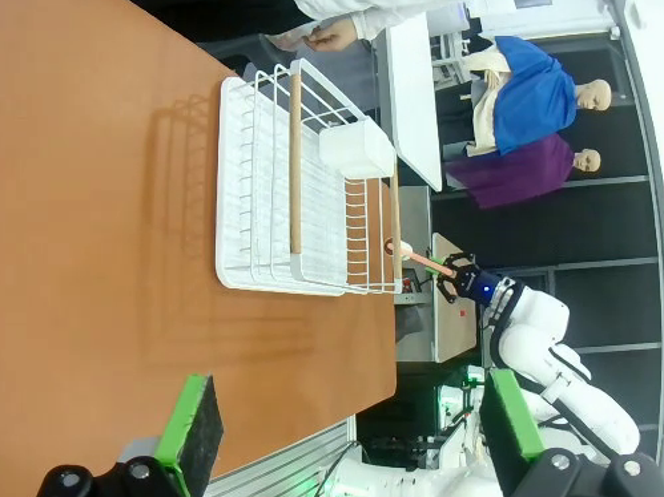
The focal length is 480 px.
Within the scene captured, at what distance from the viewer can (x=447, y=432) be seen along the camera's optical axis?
6.616 feet

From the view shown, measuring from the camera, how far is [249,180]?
72.4 centimetres

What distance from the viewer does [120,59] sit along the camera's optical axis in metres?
0.488

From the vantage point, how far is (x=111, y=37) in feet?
1.548

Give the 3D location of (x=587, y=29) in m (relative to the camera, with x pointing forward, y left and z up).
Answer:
(3.587, -2.272, 1.967)

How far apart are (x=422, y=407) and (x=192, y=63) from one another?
1731mm

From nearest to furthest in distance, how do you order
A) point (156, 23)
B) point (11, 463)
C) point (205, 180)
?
point (11, 463), point (156, 23), point (205, 180)

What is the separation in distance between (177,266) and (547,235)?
144.76 inches

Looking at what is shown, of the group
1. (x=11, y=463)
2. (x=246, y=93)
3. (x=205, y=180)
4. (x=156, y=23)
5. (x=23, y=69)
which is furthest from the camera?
(x=246, y=93)

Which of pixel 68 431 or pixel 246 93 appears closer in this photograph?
pixel 68 431

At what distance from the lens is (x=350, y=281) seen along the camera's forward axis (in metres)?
1.053

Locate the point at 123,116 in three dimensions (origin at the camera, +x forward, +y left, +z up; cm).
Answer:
(49.1, 23.4, 14.7)

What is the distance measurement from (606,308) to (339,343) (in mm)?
3295

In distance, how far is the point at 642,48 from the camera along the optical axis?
333.7 cm

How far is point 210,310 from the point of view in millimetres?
615

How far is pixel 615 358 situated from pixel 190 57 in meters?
3.879

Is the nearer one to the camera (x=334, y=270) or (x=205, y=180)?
(x=205, y=180)

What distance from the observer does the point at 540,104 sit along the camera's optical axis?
7.700 ft

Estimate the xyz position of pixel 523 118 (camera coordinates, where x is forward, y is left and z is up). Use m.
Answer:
(2.389, -1.025, 0.699)

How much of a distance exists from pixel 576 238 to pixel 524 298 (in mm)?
3035

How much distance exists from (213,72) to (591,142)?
12.542ft

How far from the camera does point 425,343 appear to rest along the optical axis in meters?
2.139

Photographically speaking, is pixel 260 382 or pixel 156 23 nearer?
pixel 156 23
